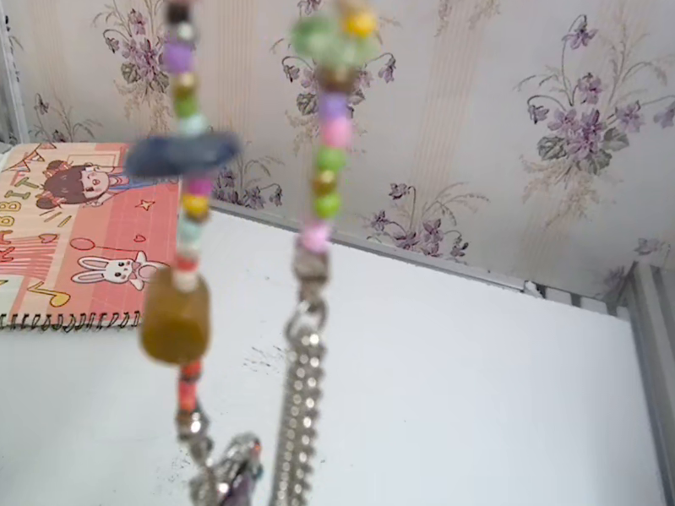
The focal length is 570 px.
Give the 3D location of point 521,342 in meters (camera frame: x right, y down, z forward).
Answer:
(0.140, 0.066, 0.480)

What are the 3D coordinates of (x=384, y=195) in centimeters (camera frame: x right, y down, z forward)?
(4.5, -5.8, 62.2)

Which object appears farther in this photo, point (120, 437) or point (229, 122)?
point (229, 122)

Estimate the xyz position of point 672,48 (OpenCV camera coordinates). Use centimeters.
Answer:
(25.9, -15.2, 49.8)

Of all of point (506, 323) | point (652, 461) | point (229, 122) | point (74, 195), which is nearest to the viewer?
point (652, 461)

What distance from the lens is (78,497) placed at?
314mm

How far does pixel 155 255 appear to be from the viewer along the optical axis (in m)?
0.48

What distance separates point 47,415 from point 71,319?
78 mm

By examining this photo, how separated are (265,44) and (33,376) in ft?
1.21

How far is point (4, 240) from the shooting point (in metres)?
0.47

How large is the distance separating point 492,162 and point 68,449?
44.1cm

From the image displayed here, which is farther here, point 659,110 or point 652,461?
point 659,110

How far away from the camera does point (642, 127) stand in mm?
531

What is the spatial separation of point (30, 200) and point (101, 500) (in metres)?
0.32

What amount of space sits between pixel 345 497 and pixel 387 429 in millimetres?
59

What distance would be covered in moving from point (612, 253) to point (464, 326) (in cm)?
19.8

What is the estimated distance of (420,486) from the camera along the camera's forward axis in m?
0.36

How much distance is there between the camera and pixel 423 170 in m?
0.60

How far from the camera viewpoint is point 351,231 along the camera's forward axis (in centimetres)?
65.3

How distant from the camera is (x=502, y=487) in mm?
375

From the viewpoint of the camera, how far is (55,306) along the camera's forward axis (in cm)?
41.4

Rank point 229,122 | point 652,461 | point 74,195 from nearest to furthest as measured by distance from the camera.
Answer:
point 652,461, point 74,195, point 229,122

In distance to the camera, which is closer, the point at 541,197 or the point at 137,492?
the point at 137,492
